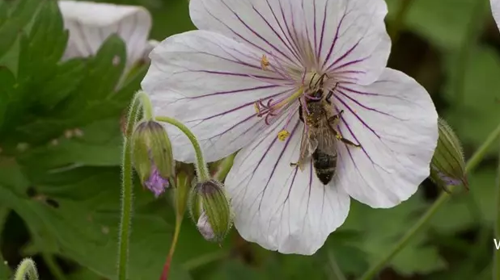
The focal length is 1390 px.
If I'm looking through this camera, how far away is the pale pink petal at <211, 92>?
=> I'd say 17 cm.
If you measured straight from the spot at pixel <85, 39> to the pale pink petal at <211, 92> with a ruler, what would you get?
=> Looks like 5 cm.
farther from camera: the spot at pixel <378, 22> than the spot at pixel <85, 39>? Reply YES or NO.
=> NO.
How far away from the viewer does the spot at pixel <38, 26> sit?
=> I'd say 19 cm.
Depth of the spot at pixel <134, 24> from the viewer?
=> Depth: 21 cm.
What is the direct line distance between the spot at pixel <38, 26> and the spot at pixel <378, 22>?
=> It's about 6 cm.
